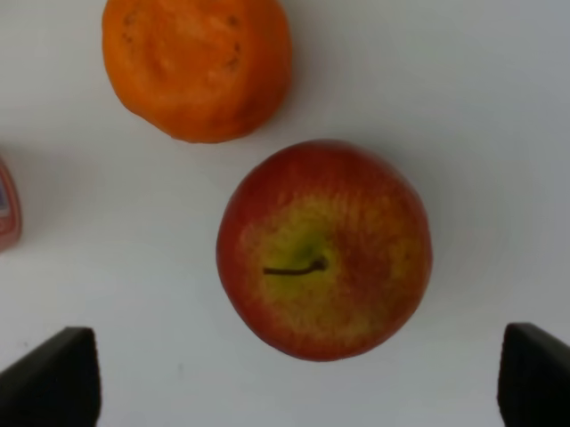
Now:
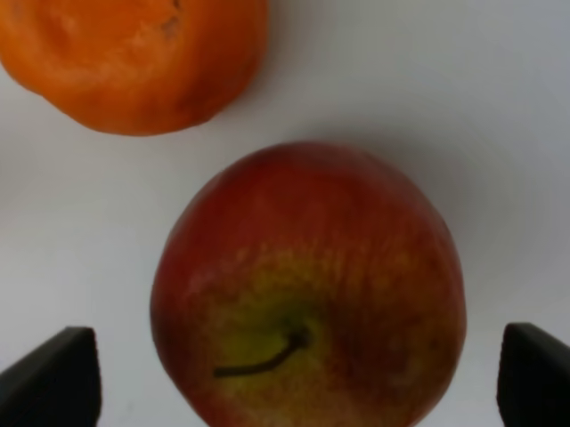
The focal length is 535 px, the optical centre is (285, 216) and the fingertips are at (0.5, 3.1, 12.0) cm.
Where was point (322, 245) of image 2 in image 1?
[333, 191]
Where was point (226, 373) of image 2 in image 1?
[272, 271]
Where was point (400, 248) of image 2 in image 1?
[383, 193]
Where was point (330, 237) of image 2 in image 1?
[338, 185]
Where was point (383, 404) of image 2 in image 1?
[376, 302]
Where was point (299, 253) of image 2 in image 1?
[318, 197]
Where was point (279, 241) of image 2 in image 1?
[305, 189]
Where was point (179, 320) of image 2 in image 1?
[239, 247]
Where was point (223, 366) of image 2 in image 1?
[269, 268]
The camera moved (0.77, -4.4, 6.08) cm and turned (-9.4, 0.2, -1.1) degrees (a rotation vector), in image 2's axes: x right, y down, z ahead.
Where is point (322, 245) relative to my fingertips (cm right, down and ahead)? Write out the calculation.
Match in image 1: (333, 191)
Lens distortion: small
With the camera's turn undone = (333, 191) rotated by (9.4, -0.2, 1.1) degrees = (333, 103)
Parallax in y = 103 - 245 = -142 px
Pixels from centre = 103 - 216 = -113 px
Depth = (focal length * move down - pixels from centre * move ahead) / parallax = (535 * (-4.4) - (-113) * 6.08) / (-142) = (-2354 - (-687.04)) / (-142) = -1666.96 / (-142) = 11.7 cm
Right of the camera = (x - centre x) * depth / focal length = (322 - 285) * 11.7 / 535 = 0.8 cm
Down from the camera = (y - centre y) * depth / focal length = (245 - 216) * 11.7 / 535 = 0.6 cm
Offset = (right, down, depth) - fingertips = (0.8, 0.6, 11.7) - (0.5, 3.1, 12.0) = (0.3, -2.5, -0.3) cm
Between the fingers? no
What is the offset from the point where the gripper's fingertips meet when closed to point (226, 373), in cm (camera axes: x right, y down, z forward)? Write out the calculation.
Match in image 1: (272, 271)
Lens distortion: small
With the camera's turn undone = (272, 271) rotated by (9.4, -0.2, 1.1) degrees = (270, 183)
Parallax in y = 183 - 373 = -190 px
Pixels from centre = 183 - 216 = -33 px
Depth = (focal length * move down - pixels from centre * move ahead) / parallax = (535 * (-4.4) - (-33) * 6.08) / (-190) = (-2354 - (-200.64)) / (-190) = -2153.36 / (-190) = 11.3 cm
Right of the camera = (x - centre x) * depth / focal length = (226 - 285) * 11.3 / 535 = -1.2 cm
Down from the camera = (y - centre y) * depth / focal length = (373 - 216) * 11.3 / 535 = 3.3 cm
Offset = (right, down, depth) - fingertips = (-1.2, 3.3, 11.3) - (0.5, 3.1, 12.0) = (-1.7, 0.2, -0.7) cm
Between the fingers? yes
